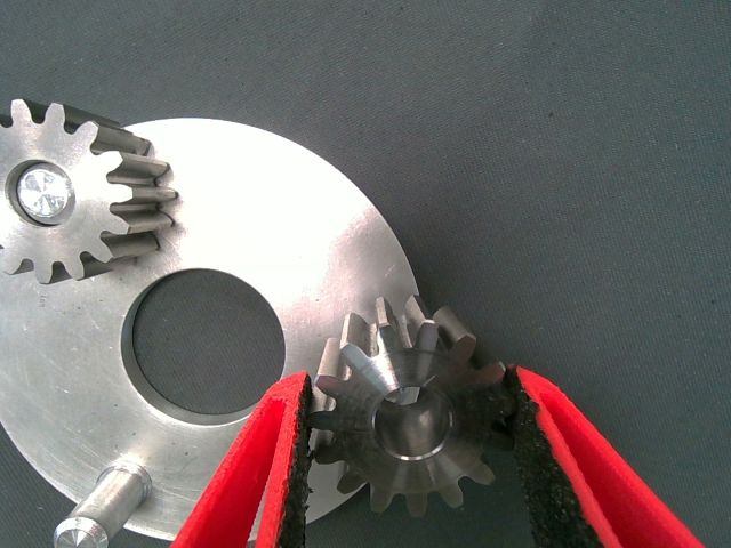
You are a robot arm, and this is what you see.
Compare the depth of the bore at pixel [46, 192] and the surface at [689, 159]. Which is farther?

The surface at [689, 159].

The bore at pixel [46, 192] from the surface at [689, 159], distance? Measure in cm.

18.0 cm.

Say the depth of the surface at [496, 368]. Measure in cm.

8.8 cm.

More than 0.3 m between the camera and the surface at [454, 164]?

No.

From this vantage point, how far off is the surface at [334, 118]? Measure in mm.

130 mm.

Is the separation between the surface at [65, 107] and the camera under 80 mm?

No.

